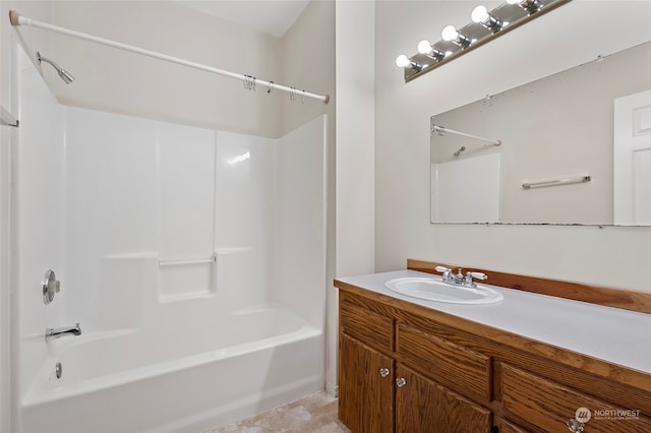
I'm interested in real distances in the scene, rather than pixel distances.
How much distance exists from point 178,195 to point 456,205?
199cm

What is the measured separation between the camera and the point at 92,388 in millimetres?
1305

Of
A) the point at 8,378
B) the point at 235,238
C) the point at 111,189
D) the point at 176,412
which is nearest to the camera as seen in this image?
the point at 8,378

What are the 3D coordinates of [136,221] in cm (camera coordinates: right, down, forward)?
(-137, 3, 211)

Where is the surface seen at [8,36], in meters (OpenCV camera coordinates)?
(-1.33, -0.76, 1.22)

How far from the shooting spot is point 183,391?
4.95 ft

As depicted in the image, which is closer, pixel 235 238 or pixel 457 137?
pixel 457 137

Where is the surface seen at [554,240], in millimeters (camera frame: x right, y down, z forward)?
(945, 98, 1195)

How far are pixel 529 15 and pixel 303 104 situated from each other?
1.52 metres

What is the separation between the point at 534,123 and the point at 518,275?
68 centimetres

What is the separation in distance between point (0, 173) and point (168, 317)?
139cm

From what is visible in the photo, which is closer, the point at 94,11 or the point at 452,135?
the point at 452,135

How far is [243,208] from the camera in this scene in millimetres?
2545

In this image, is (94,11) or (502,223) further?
(94,11)

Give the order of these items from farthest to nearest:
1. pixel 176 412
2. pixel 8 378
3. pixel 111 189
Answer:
pixel 111 189, pixel 176 412, pixel 8 378

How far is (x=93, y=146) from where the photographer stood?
1985 millimetres

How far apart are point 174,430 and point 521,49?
2.50m

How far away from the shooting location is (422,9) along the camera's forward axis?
69.7 inches

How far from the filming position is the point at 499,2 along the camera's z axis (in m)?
1.40

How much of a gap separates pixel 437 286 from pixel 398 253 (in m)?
0.50

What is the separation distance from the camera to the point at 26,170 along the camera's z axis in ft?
4.44

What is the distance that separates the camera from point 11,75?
124cm

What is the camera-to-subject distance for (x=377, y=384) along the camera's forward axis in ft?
4.24
